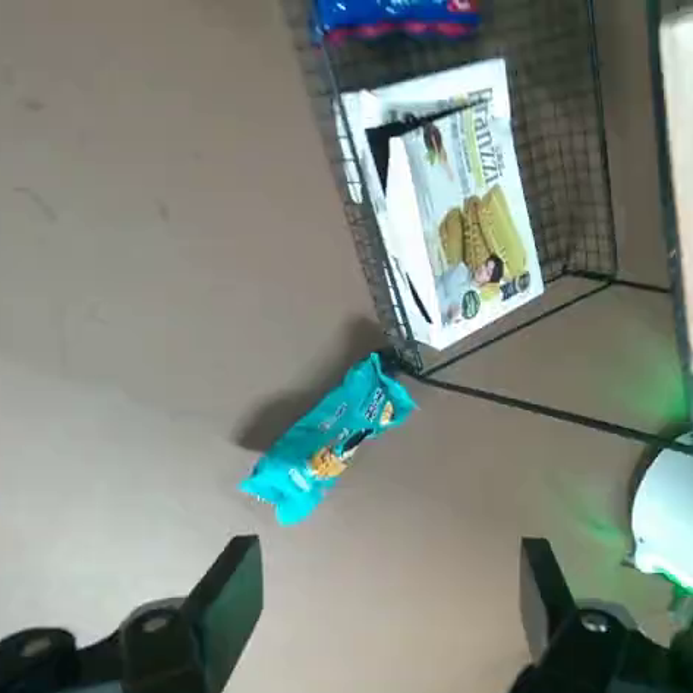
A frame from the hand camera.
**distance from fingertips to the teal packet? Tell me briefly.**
About 8.3in from the teal packet.

